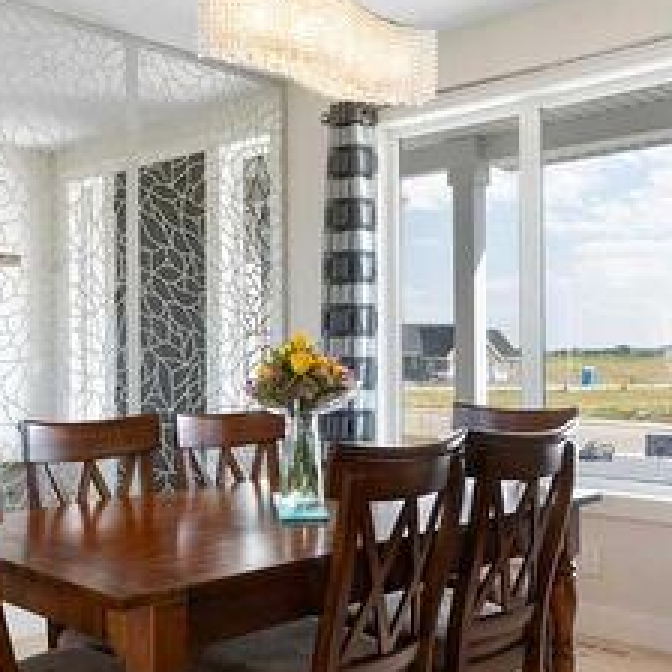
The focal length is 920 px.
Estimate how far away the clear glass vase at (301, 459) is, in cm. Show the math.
Edge pixels: (294, 410), (302, 522)
True size ≈ 29.6 cm
Apparent size = sqrt((302 - 294)^2 + (522 - 410)^2) = 112 px
Distance = focal length * true size / apparent size = 920 * 29.6 / 112 = 243.1 cm
